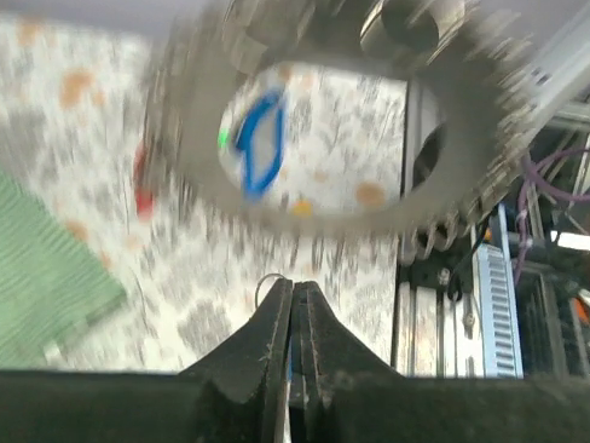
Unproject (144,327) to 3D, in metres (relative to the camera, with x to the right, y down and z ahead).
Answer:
(-0.150, 0.106, 0.469)

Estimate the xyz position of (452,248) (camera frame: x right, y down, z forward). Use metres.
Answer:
(0.183, 0.032, 0.542)

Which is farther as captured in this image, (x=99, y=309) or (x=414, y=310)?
(x=414, y=310)

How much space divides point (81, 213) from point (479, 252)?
0.470m

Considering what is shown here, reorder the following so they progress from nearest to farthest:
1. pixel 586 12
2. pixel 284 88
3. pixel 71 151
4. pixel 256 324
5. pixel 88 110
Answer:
1. pixel 256 324
2. pixel 586 12
3. pixel 71 151
4. pixel 88 110
5. pixel 284 88

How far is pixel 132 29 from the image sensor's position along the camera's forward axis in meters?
0.803

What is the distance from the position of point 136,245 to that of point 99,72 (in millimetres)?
324

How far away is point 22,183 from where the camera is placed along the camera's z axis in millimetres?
567

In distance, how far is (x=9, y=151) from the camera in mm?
595

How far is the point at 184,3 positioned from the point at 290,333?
76.9 cm

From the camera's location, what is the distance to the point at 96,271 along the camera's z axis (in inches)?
19.04

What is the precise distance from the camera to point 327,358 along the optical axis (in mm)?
82

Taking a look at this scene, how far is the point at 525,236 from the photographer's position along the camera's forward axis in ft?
1.878

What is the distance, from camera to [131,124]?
25.27 inches

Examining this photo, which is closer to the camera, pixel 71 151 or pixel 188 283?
pixel 188 283

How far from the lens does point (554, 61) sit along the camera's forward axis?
1.427 feet

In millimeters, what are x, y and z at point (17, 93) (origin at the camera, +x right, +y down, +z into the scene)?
(-389, -179, 661)

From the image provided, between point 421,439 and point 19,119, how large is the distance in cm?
72.4

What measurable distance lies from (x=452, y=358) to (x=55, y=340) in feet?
1.265

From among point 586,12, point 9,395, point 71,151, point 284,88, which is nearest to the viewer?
point 9,395

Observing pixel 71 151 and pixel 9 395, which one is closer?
pixel 9 395

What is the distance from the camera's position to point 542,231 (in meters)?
1.198

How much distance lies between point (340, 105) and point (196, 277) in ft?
1.133
